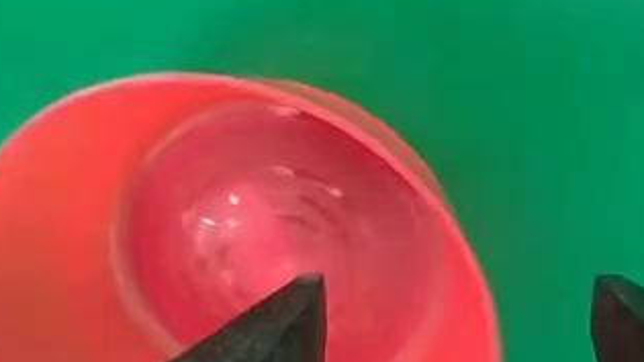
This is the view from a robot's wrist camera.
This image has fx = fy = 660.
Judging from the image, how far is pixel (264,338) from the red bowl at pixel (232,254)? Write None for anything that's not in the picture.

Just about 99 mm.

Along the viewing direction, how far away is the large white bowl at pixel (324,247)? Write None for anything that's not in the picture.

None

How far do you reckon pixel (150,264) is from pixel (48,256)?

Looks like 26 mm.

I'd like the distance from the camera to pixel (46,17).

Roughly 172 mm.

